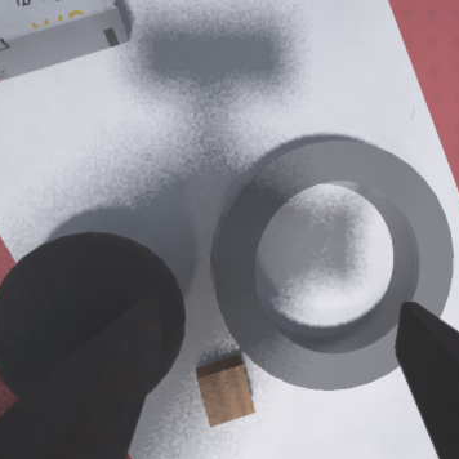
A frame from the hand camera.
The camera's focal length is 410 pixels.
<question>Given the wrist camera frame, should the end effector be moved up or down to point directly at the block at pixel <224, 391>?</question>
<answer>down</answer>
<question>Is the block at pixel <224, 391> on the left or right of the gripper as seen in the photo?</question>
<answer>left</answer>
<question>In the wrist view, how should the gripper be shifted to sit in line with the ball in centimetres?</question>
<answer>6.0 to the left, 0.9 up</answer>
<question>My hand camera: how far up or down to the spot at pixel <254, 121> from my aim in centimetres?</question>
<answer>5.6 up</answer>
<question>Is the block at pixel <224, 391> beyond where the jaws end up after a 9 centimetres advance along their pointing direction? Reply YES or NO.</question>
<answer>NO</answer>
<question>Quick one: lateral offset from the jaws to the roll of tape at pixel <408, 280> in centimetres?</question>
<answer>6.4 to the right</answer>
